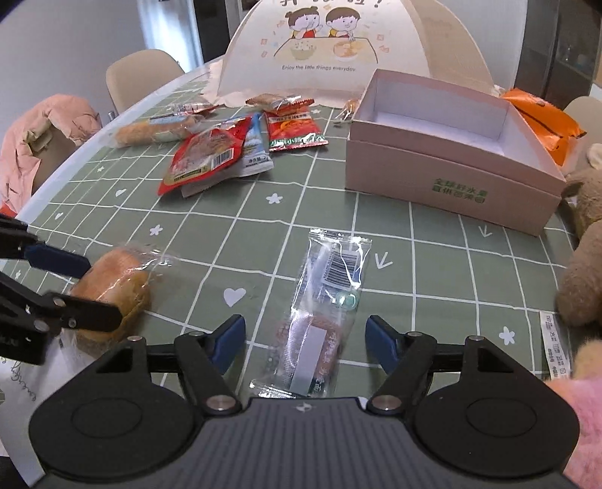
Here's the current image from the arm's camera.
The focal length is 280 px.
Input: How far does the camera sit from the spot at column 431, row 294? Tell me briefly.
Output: Depth: 17.6 cm.
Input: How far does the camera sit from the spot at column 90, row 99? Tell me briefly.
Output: Depth: 145.3 cm.
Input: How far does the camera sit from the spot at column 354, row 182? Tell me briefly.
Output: Depth: 24.2 cm.
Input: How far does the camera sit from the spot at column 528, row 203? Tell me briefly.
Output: Depth: 18.4 cm.
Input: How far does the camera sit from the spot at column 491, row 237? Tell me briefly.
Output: Depth: 20.6 cm.
